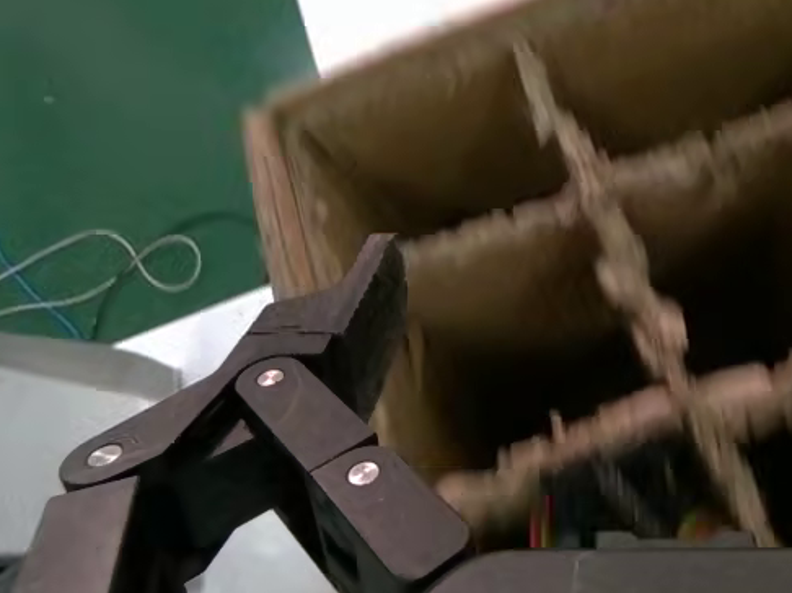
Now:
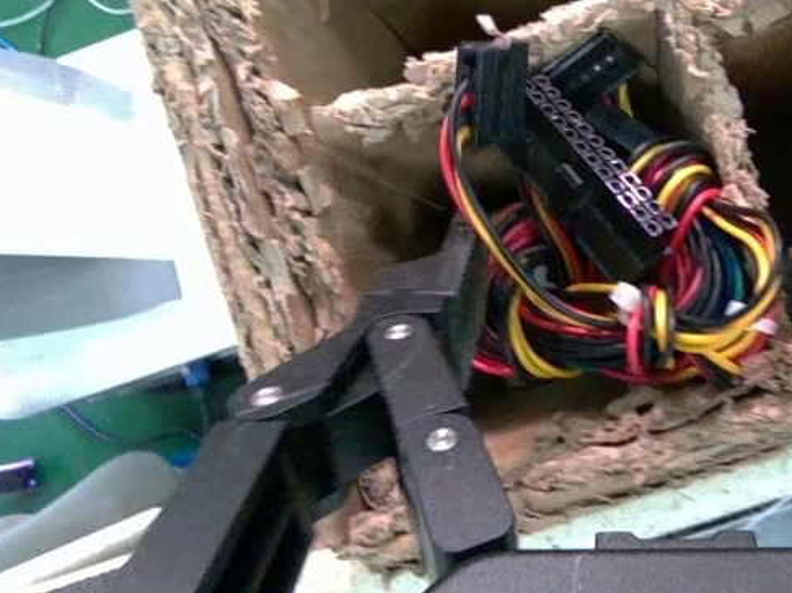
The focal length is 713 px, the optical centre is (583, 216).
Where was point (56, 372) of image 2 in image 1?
out of view
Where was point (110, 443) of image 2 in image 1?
out of view
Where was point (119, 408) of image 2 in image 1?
out of view
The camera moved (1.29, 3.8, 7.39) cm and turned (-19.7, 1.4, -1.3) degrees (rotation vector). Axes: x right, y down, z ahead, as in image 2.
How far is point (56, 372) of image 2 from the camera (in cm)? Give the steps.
Same point in image 1: out of view, so can't triangulate
Depth by eye ≈ 125.1 cm
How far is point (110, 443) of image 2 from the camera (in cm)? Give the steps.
Same point in image 1: out of view, so can't triangulate
Depth by eye ≈ 159.1 cm
